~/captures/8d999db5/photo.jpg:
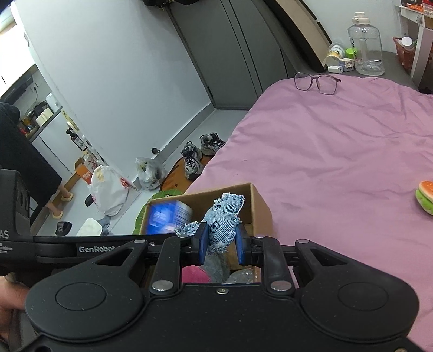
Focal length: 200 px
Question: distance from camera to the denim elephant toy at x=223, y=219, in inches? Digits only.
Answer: 5.5

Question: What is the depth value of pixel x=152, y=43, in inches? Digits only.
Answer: 42.9

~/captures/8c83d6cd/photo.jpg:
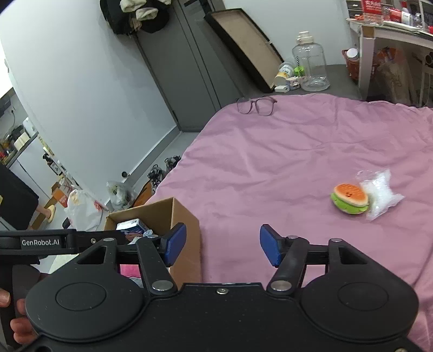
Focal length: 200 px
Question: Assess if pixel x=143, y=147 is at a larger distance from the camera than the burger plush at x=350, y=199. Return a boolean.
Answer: True

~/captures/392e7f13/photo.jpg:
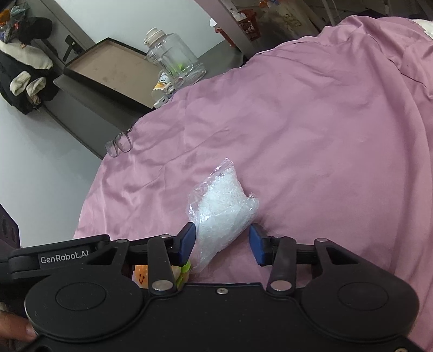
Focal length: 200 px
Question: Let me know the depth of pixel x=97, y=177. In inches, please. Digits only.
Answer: 19.6

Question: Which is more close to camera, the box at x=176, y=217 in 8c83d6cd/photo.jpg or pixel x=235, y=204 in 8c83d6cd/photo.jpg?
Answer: box at x=176, y=217 in 8c83d6cd/photo.jpg

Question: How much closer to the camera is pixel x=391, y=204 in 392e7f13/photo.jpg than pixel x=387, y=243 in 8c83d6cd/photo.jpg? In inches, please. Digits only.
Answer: 4.0

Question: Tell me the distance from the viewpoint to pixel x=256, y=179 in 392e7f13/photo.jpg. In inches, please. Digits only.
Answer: 7.3

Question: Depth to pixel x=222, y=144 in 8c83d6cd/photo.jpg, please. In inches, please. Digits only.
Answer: 20.5

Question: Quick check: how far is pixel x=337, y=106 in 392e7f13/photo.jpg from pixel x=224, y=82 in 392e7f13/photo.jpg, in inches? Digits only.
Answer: 8.8

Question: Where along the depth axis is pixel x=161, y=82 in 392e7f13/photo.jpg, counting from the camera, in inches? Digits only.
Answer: 26.0

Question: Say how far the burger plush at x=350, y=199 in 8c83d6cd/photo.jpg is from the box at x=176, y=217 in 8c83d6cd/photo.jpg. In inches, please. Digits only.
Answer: 10.0

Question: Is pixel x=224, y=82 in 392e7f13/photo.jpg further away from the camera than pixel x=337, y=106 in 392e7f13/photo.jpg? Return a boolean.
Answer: True

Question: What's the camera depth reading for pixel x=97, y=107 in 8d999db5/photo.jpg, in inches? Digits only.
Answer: 38.9

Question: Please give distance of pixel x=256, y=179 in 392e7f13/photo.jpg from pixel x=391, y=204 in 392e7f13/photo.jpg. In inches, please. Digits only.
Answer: 4.7

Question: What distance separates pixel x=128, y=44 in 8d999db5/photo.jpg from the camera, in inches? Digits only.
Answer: 38.3

